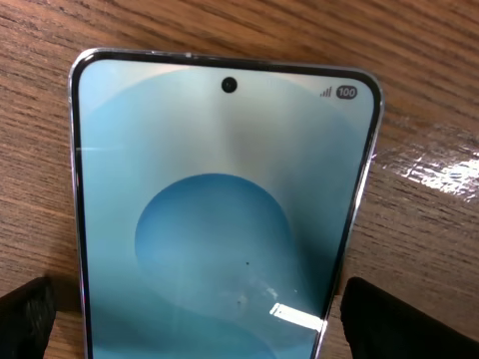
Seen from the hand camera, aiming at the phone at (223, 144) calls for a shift up.
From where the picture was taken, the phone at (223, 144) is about 8 centimetres away.
